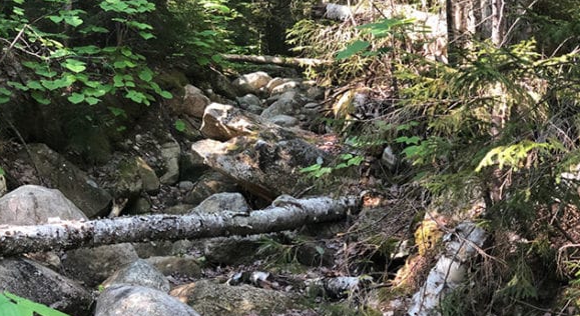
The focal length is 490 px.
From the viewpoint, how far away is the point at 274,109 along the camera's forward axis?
11592 millimetres

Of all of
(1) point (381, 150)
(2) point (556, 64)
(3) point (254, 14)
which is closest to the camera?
(2) point (556, 64)

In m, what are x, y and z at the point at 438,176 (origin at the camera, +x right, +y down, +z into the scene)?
(0.98, 0.12, 3.31)

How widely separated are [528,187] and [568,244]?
0.83 m

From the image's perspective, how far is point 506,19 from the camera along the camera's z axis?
394 cm

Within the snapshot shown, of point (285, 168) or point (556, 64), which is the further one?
point (285, 168)

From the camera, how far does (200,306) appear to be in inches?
193

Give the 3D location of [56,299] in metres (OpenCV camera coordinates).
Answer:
(-2.09, 1.27, 4.36)

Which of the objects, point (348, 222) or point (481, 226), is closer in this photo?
point (481, 226)

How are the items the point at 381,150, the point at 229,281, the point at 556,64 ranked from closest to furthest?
the point at 556,64 → the point at 229,281 → the point at 381,150

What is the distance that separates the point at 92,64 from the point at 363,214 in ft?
17.9

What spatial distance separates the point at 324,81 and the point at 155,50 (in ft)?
11.4

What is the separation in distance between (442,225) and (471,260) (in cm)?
34

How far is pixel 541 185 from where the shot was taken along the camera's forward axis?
2779 mm

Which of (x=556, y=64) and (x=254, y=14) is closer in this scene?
(x=556, y=64)

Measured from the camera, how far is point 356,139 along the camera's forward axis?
499cm

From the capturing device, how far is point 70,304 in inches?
175

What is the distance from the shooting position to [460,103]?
3979 mm

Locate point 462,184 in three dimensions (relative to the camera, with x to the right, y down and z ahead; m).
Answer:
(1.02, 0.16, 2.94)

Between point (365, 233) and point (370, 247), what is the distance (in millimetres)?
310

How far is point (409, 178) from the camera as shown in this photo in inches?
243

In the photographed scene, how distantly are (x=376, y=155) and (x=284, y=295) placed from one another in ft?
8.47

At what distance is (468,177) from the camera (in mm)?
2870
